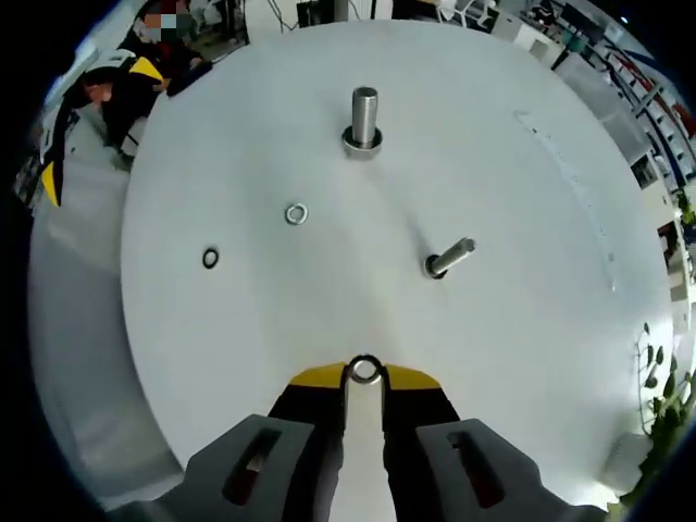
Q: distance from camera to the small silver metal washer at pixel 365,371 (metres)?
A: Roughly 0.120 metres.
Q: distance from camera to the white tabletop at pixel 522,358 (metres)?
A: Roughly 0.148 metres.
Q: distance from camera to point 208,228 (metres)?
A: Roughly 0.174 metres.
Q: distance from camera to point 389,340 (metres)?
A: Roughly 0.154 metres.
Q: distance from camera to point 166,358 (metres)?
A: Roughly 0.145 metres.
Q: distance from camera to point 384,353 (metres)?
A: Roughly 0.152 metres.
